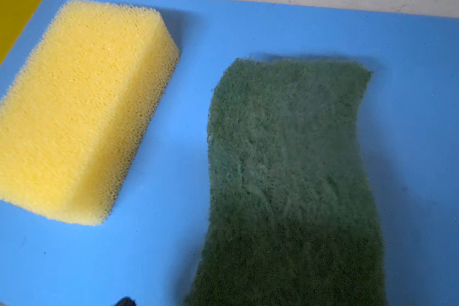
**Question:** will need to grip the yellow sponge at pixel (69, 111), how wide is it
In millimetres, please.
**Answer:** 75 mm

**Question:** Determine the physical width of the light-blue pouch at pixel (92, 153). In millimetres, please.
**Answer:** Not visible

